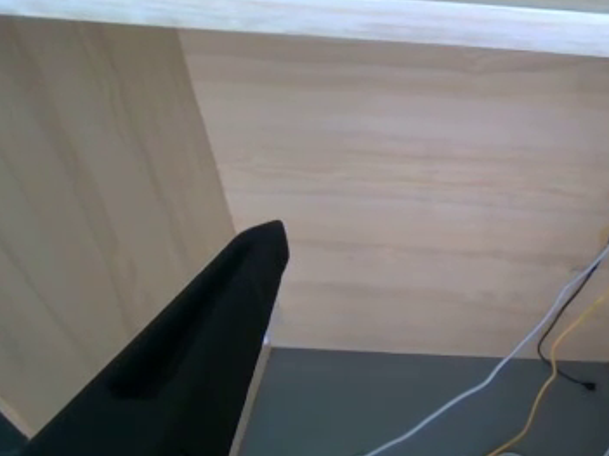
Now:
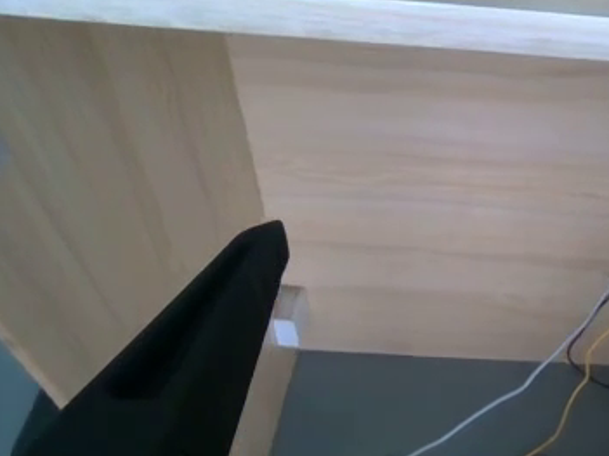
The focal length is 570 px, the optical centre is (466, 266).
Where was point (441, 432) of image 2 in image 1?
[410, 428]
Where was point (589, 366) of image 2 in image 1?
[555, 361]
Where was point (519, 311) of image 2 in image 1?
[487, 307]
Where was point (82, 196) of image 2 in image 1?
[12, 190]
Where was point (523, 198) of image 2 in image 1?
[483, 193]
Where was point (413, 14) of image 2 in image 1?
[267, 1]
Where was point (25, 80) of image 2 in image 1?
out of view
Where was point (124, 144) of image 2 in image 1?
[60, 139]
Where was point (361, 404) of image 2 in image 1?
[331, 401]
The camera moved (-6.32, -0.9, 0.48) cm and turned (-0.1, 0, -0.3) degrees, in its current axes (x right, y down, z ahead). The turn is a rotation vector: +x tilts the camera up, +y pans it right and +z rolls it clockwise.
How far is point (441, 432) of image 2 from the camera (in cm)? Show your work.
In image 1: (410, 428)
Lens distortion: small
With the camera's turn undone = (410, 428) rotated by (0.1, 0, 0.3) degrees = (409, 427)
Shift in x = 409 - 441 = -32 px
Pixels from centre = 409 - 466 = -57 px
Depth = (focal length * move right - pixels from centre * move ahead) / shift = (570 * (-6.32) - (-57) * 0.48) / (-32) = (-3602.4 - (-27.36)) / (-32) = -3575.04 / (-32) = 111.7 cm
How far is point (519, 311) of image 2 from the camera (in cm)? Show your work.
In image 1: (487, 307)
Lens distortion: small
With the camera's turn undone = (487, 307) rotated by (0.1, 0, 0.3) degrees = (487, 306)
Shift in x = 487 - 519 = -32 px
Pixels from centre = 487 - 466 = 21 px
Depth = (focal length * move right - pixels from centre * move ahead) / shift = (570 * (-6.32) - 21 * 0.48) / (-32) = (-3602.4 - 10.08) / (-32) = -3612.48 / (-32) = 112.9 cm
